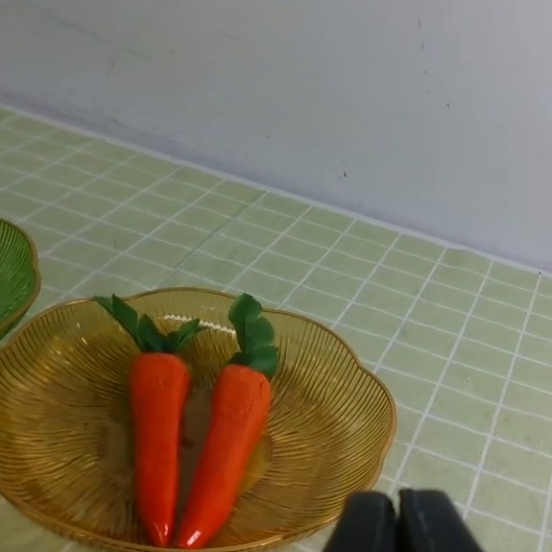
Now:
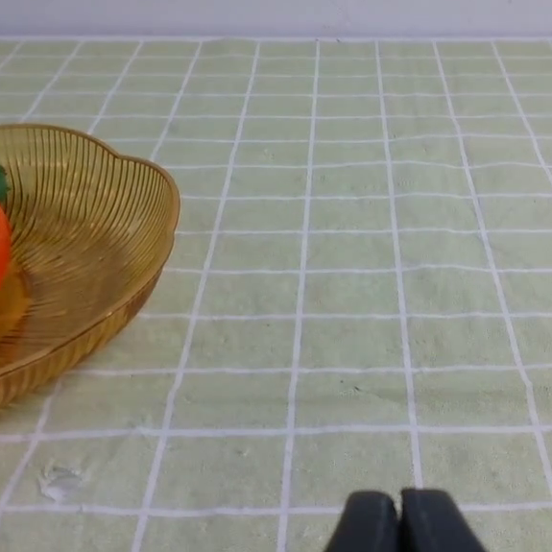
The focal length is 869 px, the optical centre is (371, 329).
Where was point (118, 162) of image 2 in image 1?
[359, 372]
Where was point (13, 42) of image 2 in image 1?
[303, 205]
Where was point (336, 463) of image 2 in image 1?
out of view
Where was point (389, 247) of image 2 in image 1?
[540, 508]
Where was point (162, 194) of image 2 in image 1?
[384, 410]
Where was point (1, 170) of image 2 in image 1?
[276, 350]
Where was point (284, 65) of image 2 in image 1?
[506, 292]
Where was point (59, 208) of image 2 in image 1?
[305, 388]
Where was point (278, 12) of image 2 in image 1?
[516, 242]
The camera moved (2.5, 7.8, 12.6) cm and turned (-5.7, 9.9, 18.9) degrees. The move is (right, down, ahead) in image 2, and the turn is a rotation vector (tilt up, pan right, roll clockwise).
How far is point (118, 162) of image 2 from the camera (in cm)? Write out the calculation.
Match in image 1: (359, 372)
Lens distortion: small
Without the rotation = (359, 372) rotated by (5.7, -9.9, -18.9) degrees = (210, 313)
Shift in y = 313 - 162 = 151 px
Pixels from centre = 313 - 329 = -16 px
Depth = (focal length · move down - pixels from centre · move ahead) / shift = (869 · 7.8 - (-16) · 12.6) / 151 = (6778.2 - (-201.6)) / 151 = 6979.8 / 151 = 46.2 cm
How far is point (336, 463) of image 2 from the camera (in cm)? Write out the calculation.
Match in image 1: out of view, so can't triangulate
Depth ≈ 32.7 cm
